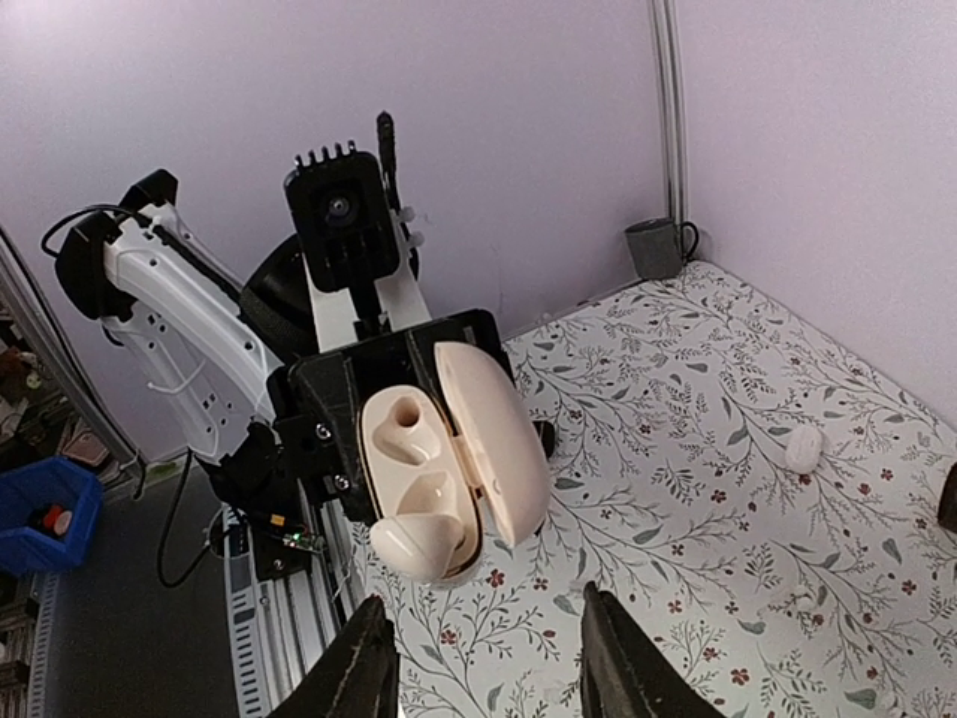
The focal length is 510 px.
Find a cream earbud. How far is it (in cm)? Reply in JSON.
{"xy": [416, 545], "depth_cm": 9.6}
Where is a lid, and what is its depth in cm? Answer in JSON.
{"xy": [500, 440], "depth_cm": 10.8}
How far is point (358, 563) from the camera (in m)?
0.521
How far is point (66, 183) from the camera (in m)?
0.475
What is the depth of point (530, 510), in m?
0.101
